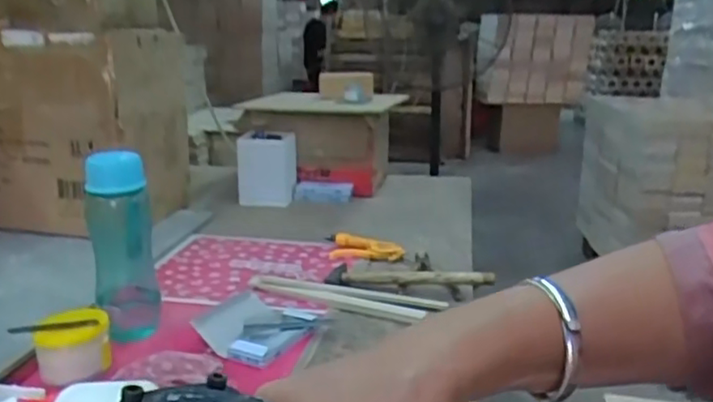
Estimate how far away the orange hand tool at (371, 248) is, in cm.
109.6
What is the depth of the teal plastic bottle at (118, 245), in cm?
80.2
